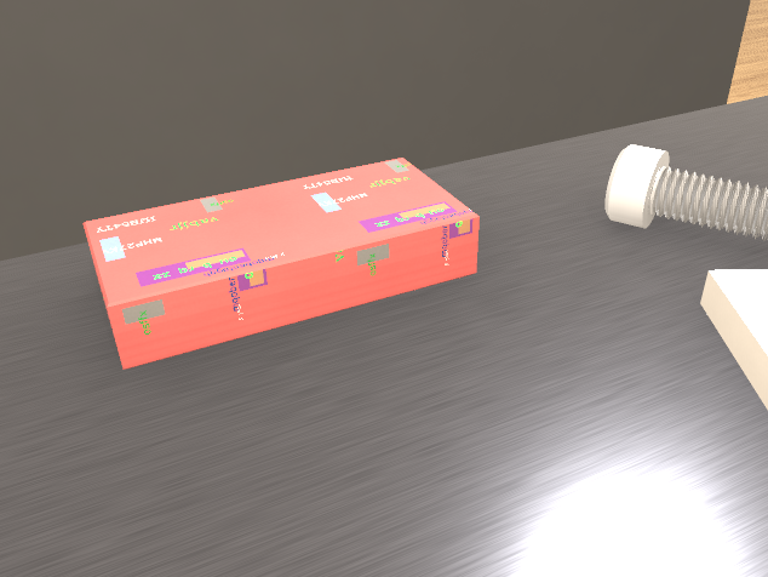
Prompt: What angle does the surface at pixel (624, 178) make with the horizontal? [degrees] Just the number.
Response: 60

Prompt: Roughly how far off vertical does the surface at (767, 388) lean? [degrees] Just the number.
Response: 0

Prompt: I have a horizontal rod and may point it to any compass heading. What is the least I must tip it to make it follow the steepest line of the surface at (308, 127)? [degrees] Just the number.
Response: 90

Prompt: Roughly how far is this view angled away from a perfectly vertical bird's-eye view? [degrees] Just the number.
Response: 58

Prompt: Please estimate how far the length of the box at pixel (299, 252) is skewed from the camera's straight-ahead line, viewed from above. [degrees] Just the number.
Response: 65

